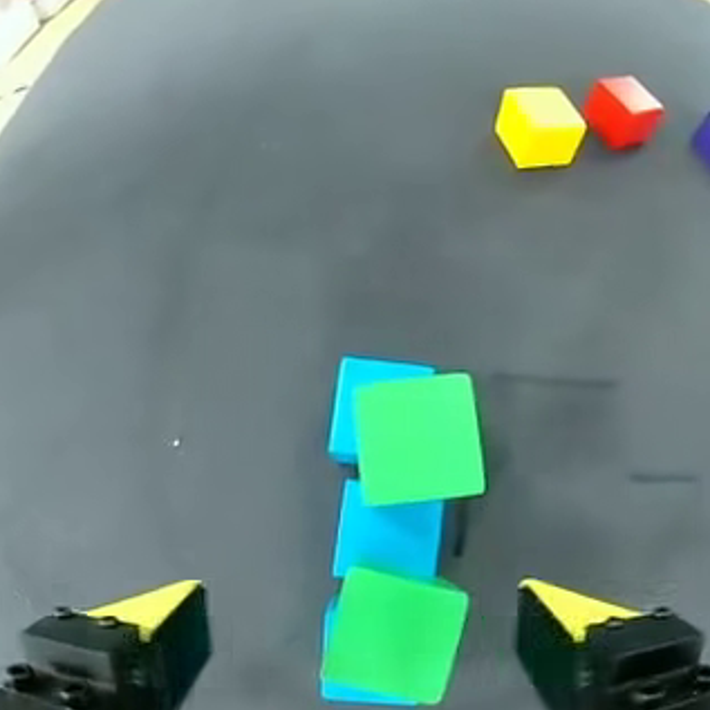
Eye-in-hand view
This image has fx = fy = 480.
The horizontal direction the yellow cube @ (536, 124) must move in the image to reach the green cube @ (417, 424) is left.
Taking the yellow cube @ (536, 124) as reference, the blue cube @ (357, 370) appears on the left side in the photo.
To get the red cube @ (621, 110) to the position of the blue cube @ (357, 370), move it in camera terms 5.2 inches to the left, 5.7 inches down and 1.4 inches back.
